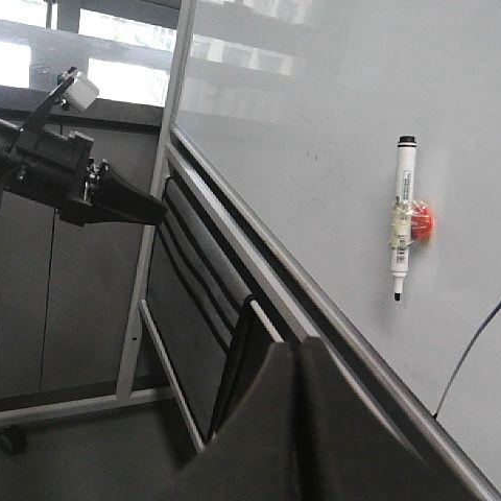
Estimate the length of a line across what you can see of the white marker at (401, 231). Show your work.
Physical size ≈ 13.5 cm
Opposite edges: (397, 300), (407, 136)
Size in pixels = sqrt((407 - 397)^2 + (300 - 136)^2) = 164 px
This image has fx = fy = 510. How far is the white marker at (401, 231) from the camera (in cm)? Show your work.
Depth = focal length * physical size / size in pixels = 510 * 13.5 / 164 = 42.0 cm
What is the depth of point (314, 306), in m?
0.567
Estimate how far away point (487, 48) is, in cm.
37.0
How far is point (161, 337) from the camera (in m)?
1.015
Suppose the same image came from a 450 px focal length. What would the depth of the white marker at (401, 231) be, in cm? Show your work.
Depth = focal length * physical size / size in pixels = 450 * 13.5 / 164 = 37.0 cm
